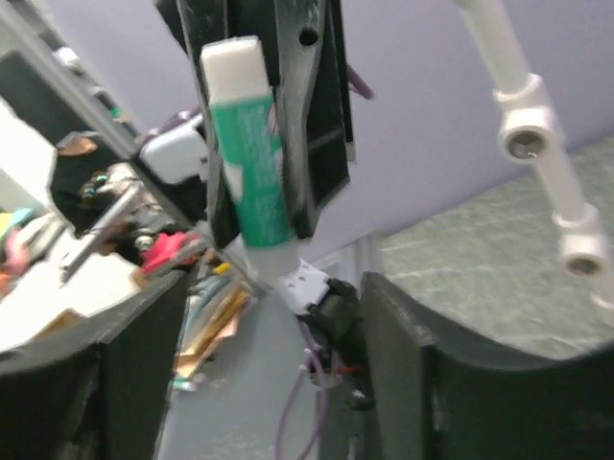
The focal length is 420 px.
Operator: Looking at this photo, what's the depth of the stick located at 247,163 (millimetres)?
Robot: 123
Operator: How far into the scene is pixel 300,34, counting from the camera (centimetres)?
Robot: 16.1
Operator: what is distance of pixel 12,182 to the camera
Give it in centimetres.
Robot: 288.9
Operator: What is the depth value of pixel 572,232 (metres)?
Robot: 0.402
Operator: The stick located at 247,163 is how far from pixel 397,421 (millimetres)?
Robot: 80
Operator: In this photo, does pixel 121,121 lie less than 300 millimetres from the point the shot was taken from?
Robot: no
